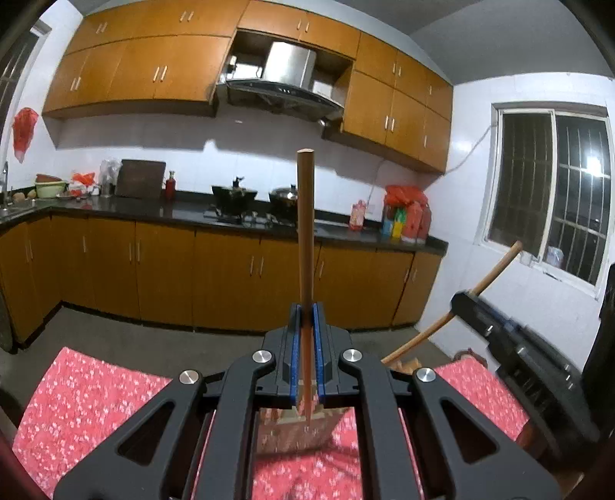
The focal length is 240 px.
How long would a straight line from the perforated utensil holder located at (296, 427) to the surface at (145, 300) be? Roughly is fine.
1.39 m
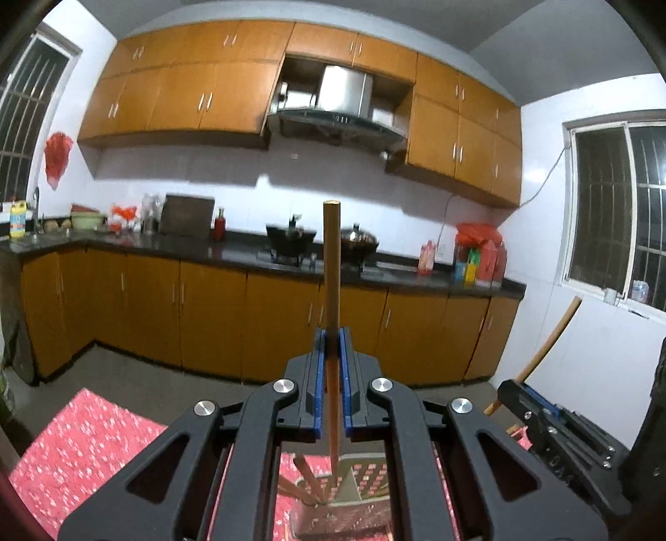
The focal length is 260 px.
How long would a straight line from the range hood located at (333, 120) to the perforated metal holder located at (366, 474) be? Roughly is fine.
1.52 m
